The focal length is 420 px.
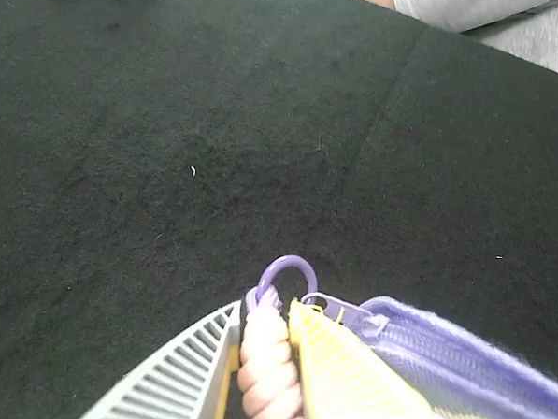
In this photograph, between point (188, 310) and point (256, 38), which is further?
point (256, 38)

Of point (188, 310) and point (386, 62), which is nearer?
point (188, 310)

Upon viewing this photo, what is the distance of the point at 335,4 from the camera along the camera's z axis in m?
0.378

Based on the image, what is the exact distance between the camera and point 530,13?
479mm

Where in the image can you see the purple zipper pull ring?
(279, 278)

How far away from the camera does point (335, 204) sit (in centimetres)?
28.2

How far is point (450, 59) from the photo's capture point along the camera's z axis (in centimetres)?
35.8

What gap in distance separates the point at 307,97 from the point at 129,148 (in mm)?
135

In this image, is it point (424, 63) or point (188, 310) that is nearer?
point (188, 310)

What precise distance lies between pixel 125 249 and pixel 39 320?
0.057m

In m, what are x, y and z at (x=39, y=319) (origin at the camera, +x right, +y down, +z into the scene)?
(-0.130, 0.059, 0.230)

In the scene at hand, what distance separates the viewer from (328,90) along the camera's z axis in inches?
12.95

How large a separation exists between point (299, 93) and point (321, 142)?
4.8 centimetres

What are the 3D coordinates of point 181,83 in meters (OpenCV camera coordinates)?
(-0.073, -0.094, 0.318)

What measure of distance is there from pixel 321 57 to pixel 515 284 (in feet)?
0.716

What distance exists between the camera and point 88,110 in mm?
297

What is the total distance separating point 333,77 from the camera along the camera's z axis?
1.103ft

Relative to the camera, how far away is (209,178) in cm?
28.2
